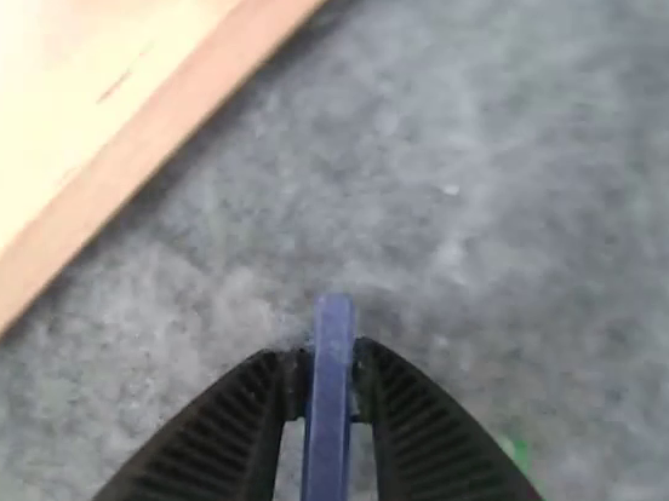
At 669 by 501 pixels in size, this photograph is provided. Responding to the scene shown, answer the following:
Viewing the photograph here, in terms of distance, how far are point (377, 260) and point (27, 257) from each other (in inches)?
2.92

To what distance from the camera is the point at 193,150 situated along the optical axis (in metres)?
0.119

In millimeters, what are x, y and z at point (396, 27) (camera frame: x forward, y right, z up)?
(113, 13, 46)

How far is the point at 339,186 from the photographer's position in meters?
0.123

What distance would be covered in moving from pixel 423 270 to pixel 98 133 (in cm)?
7.7

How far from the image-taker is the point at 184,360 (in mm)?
134

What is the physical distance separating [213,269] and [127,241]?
0.063 feet

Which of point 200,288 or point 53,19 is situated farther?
point 200,288

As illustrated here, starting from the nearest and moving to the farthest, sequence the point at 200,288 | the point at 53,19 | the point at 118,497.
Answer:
the point at 118,497 → the point at 53,19 → the point at 200,288

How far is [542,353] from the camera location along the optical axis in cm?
14.1

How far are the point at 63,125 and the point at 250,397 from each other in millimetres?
66

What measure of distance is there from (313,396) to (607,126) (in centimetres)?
8.9

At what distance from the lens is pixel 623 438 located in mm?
151

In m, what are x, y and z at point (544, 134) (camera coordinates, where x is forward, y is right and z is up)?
(0.122, 0.047, 0.026)

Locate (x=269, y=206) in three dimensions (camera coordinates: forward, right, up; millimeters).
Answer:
(124, -14, 10)

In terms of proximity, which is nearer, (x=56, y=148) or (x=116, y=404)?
(x=56, y=148)

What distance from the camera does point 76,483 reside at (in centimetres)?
14.4

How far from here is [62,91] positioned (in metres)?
0.113

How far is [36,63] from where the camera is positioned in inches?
4.36

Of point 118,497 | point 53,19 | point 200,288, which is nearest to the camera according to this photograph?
point 118,497

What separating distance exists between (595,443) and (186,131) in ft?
0.448

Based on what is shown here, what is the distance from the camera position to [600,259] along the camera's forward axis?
0.437 feet
